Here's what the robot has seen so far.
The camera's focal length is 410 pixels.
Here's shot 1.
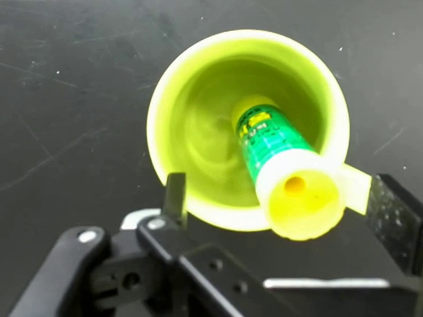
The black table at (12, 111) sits 28 cm from the camera.
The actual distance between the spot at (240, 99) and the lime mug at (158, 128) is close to 8 cm.
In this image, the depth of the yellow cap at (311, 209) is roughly 16 cm.
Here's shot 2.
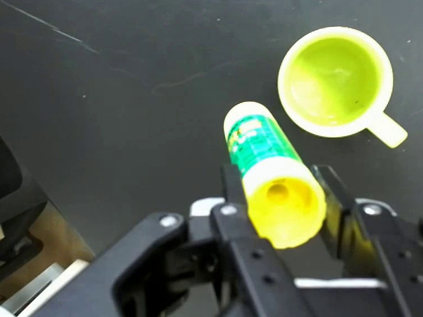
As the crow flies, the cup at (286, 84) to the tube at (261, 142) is 17 cm.
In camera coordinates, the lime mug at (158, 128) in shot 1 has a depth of 18 cm.
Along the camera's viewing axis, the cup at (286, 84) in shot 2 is 35 cm out.
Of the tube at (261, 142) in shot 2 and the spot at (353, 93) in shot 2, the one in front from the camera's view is the tube at (261, 142) in shot 2.
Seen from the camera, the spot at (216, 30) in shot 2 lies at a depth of 43 cm.
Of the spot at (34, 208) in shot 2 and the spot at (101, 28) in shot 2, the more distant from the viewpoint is the spot at (34, 208) in shot 2.
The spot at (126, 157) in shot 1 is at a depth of 28 cm.
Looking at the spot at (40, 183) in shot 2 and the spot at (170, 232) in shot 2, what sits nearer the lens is the spot at (170, 232) in shot 2.
